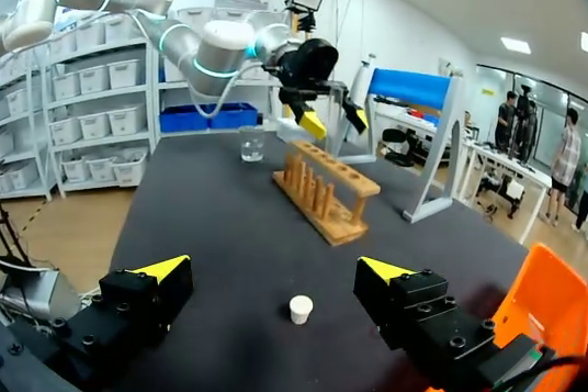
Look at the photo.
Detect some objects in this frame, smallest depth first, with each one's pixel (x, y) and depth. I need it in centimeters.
- white rubber stopper: [301, 306]; 19.0 cm
- wooden test tube rack: [339, 225]; 33.4 cm
- white storage bin: [119, 29]; 129.0 cm
- white storage bin: [94, 79]; 141.6 cm
- white storage bin: [122, 74]; 149.3 cm
- white storage bin: [97, 125]; 155.9 cm
- white storage bin: [128, 121]; 165.8 cm
- white storage bin: [128, 172]; 169.3 cm
- white storage bin: [101, 170]; 169.8 cm
- blue plastic bin: [230, 115]; 186.9 cm

